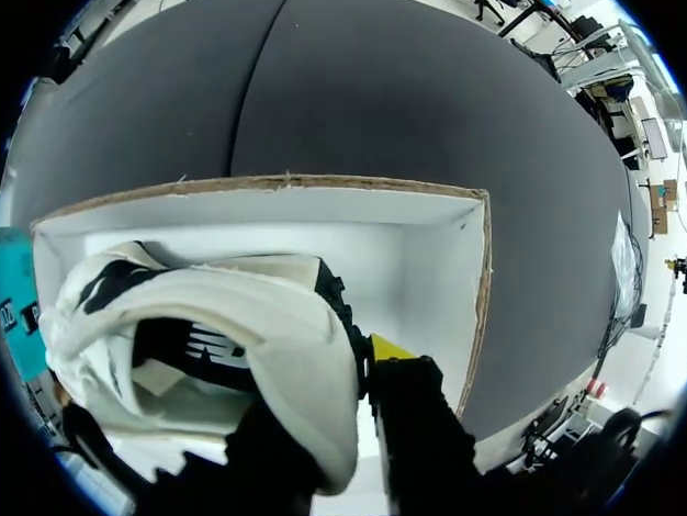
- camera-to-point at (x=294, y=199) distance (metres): 0.094
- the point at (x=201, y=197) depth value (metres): 0.079
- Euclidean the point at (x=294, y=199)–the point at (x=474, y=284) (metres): 0.090
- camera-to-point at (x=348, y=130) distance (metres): 0.177
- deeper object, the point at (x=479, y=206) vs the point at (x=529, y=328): point at (x=529, y=328)
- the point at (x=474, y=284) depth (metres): 0.095
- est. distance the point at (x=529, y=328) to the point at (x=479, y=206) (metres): 0.263
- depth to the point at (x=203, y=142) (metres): 0.161
